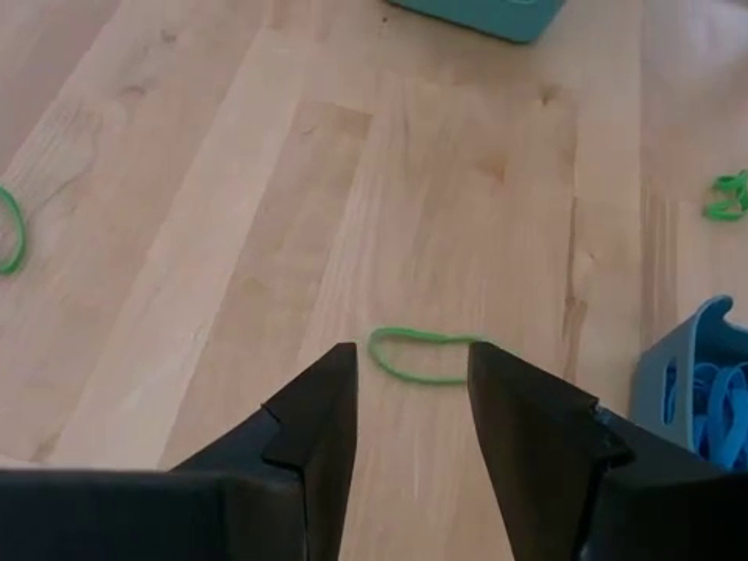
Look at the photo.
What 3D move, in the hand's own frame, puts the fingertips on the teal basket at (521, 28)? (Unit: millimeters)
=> Right by 100 millimeters, then up by 106 millimeters, then forward by 307 millimeters.
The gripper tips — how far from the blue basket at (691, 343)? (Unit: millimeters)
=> 182 millimeters.
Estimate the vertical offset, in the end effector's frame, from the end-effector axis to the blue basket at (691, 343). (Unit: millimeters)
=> Down by 47 millimeters.
